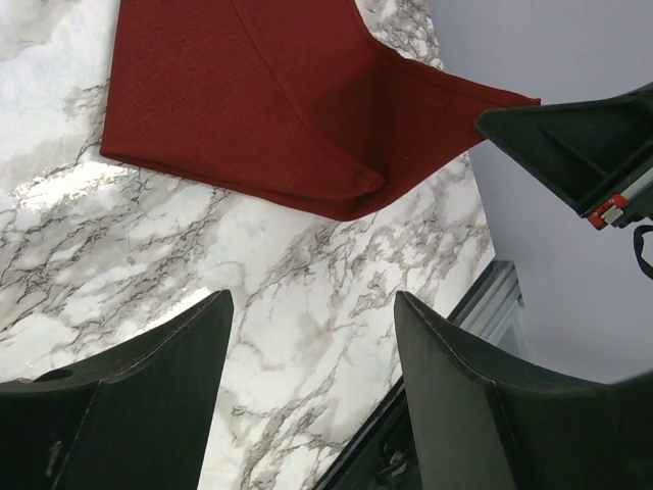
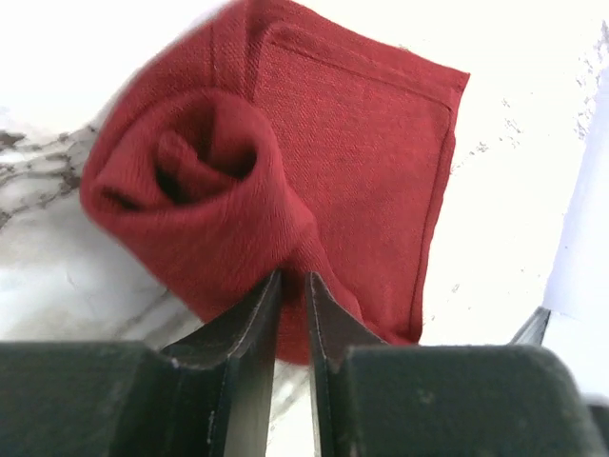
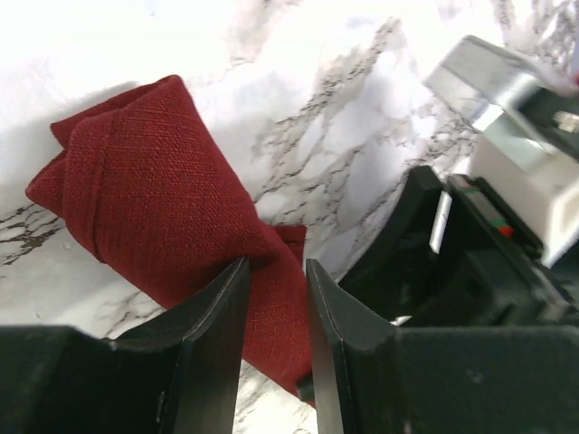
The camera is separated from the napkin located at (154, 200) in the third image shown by 120 mm.
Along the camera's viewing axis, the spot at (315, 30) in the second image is 140 mm out.
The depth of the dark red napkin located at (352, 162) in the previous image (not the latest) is 176 mm.
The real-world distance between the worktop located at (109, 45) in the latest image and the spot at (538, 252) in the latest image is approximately 173 mm.
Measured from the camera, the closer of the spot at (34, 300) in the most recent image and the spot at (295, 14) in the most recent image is the spot at (34, 300) in the most recent image.
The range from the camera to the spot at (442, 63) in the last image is 132 mm.
